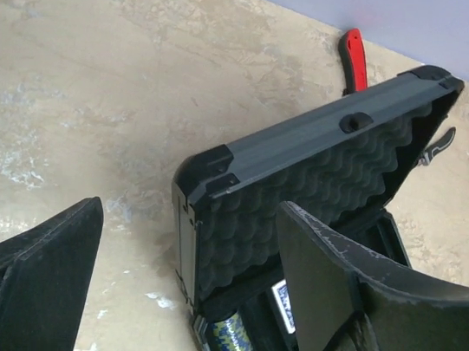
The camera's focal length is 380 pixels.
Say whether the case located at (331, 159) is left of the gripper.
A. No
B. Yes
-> A. No
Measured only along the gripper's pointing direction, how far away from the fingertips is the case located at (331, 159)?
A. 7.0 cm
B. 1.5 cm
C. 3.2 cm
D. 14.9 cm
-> D. 14.9 cm
